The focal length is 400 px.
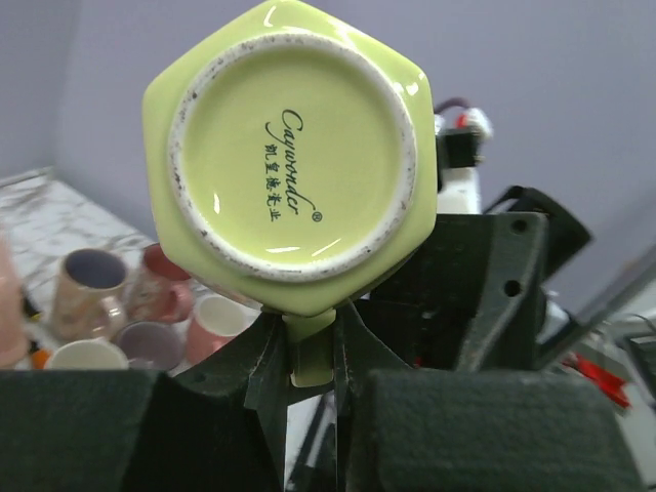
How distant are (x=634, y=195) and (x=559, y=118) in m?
0.169

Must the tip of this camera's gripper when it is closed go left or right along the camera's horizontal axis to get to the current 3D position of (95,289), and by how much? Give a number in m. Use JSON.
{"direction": "left", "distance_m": 0.305}

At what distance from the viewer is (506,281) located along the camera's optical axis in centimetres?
17.8

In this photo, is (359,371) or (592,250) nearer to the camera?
(359,371)

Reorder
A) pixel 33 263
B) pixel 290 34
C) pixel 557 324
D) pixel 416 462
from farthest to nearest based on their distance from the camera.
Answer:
pixel 33 263 > pixel 557 324 > pixel 290 34 > pixel 416 462

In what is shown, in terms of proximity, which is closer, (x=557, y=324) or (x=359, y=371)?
(x=359, y=371)

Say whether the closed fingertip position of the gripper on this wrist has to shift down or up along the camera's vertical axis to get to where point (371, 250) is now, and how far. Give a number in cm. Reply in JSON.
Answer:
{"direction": "up", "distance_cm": 1.9}

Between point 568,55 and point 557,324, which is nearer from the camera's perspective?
point 557,324

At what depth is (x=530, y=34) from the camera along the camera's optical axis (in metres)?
0.548

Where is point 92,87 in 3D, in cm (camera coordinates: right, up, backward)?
(-45.6, 31.2, -75.9)

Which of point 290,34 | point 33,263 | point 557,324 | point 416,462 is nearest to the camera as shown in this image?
point 416,462

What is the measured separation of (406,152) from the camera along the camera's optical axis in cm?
7.9

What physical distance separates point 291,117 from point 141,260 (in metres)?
0.599

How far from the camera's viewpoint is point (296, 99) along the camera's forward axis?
7.8 centimetres

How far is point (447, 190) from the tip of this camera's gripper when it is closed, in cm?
12.9

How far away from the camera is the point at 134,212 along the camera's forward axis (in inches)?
33.33

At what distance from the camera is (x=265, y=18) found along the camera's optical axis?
0.081 metres

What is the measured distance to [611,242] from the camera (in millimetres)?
640

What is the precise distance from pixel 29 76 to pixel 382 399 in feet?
2.965

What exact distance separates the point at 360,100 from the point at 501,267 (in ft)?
0.433

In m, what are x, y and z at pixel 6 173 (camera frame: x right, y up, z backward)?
(-0.624, 0.148, -0.763)

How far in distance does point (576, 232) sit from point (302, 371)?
0.730ft

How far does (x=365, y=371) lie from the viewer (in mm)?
78

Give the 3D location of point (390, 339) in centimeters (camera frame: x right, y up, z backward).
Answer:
(3.2, -4.8, -21.9)

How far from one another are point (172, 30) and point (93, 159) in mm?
324

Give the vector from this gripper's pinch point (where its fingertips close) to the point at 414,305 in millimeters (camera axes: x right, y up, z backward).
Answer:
(52, -11, -69)

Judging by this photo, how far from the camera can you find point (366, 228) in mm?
81
